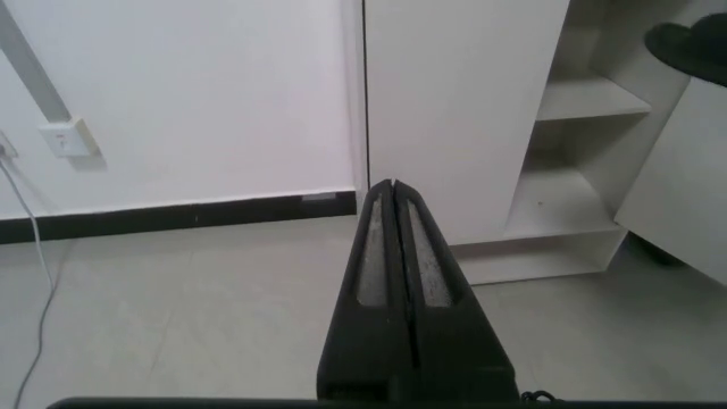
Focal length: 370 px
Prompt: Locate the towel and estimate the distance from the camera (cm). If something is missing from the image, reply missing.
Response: missing

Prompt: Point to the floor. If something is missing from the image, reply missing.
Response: (170, 330)

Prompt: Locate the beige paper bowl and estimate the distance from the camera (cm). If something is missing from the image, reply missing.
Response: missing

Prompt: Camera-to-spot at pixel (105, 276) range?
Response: 67 cm

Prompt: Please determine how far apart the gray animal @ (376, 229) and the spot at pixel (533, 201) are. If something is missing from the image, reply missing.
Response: missing

